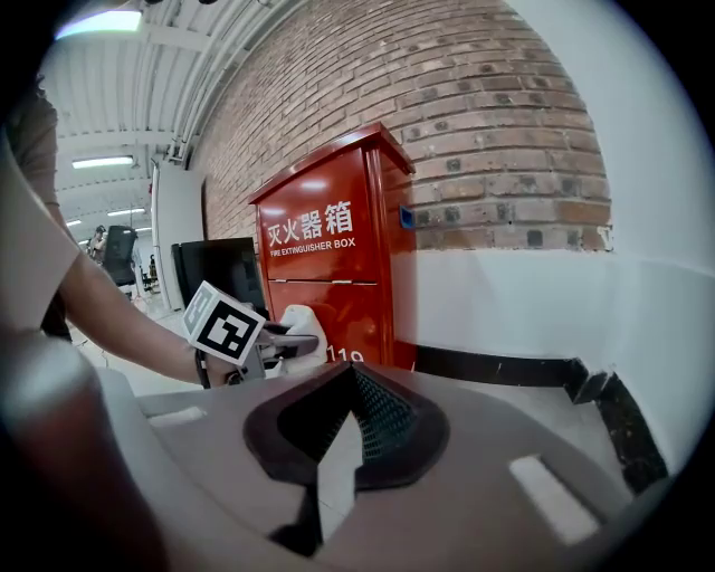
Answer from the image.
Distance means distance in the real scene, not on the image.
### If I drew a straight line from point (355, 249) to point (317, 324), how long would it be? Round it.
approximately 16 cm

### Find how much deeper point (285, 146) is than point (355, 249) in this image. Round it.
approximately 38 cm

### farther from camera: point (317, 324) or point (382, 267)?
point (317, 324)

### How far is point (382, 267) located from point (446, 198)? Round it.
approximately 31 cm

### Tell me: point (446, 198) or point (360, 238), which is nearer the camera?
point (360, 238)

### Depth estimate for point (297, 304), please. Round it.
approximately 34 cm

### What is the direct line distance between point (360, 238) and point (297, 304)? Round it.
approximately 20 cm

